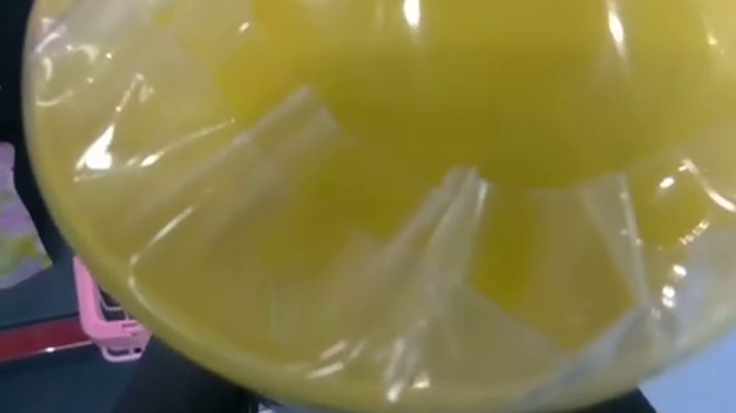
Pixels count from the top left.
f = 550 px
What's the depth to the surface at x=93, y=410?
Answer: The surface at x=93, y=410 appears at a camera distance of 93.2 cm.
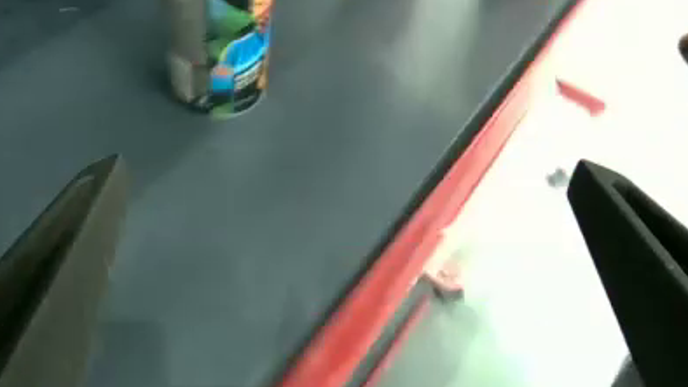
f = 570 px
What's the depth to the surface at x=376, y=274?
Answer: The surface at x=376, y=274 appears at a camera distance of 34.9 cm.
